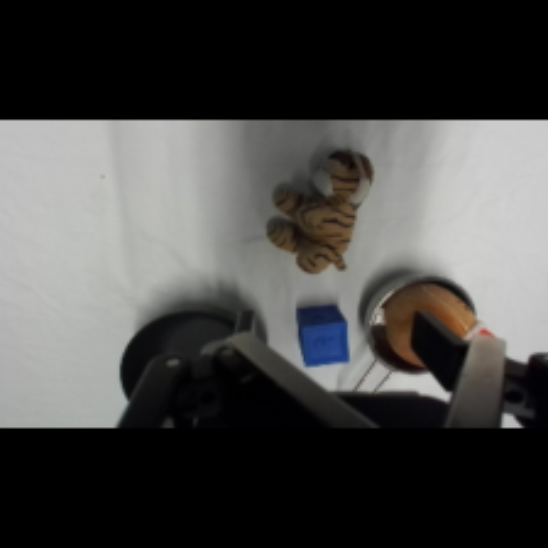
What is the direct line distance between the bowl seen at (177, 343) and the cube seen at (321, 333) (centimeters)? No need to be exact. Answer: 20 cm
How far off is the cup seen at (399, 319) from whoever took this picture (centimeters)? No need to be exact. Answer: 36 cm
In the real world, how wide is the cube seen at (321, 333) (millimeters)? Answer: 60 mm
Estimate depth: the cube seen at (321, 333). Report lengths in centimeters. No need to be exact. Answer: 36 cm
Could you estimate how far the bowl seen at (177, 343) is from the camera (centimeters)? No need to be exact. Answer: 40 cm
